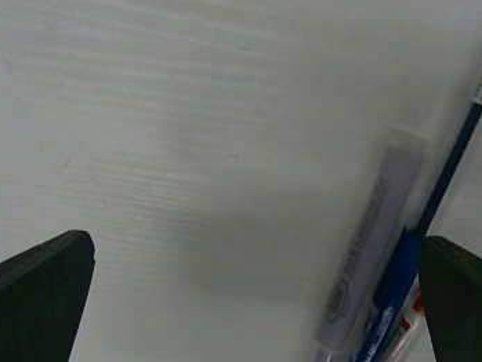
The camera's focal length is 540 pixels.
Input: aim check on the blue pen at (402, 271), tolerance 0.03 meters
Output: no
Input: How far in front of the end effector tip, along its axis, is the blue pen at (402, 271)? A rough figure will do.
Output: 0.01 meters
